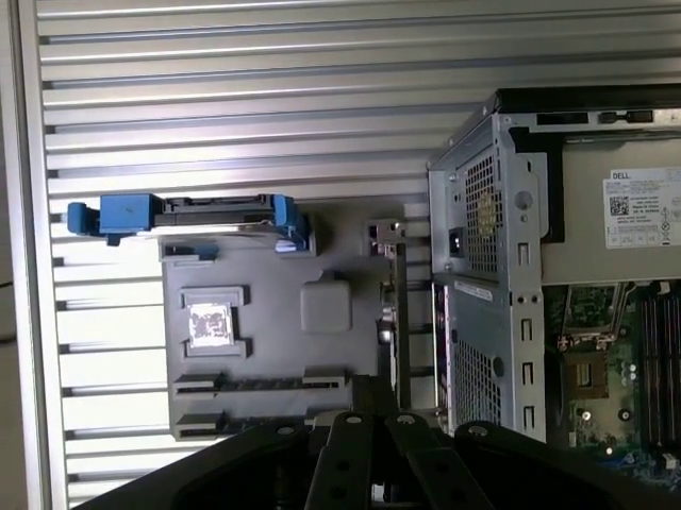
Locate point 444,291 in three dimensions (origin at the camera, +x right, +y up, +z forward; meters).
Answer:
(0.081, -0.025, 0.331)

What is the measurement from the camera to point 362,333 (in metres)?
0.371

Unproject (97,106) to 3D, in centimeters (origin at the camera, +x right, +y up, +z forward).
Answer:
(-22.0, 13.8, 37.5)

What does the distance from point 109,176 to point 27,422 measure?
0.774 ft

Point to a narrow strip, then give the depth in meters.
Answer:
(389, 318), 0.308 meters

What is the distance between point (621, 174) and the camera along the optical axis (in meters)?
0.224

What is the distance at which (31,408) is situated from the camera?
14.85 inches

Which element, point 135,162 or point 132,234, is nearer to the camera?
point 132,234

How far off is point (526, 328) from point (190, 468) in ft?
0.563

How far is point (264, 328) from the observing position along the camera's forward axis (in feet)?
1.216

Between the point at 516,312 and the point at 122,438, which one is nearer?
the point at 516,312

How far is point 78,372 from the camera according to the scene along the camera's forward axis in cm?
37.8

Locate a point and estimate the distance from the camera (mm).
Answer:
(372, 389), 149 mm

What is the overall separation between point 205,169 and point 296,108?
0.098 meters

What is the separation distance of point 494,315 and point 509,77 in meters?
0.253

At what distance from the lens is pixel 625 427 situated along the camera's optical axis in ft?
1.217

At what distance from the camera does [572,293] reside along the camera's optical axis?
1.200ft

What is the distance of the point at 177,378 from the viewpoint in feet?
1.216
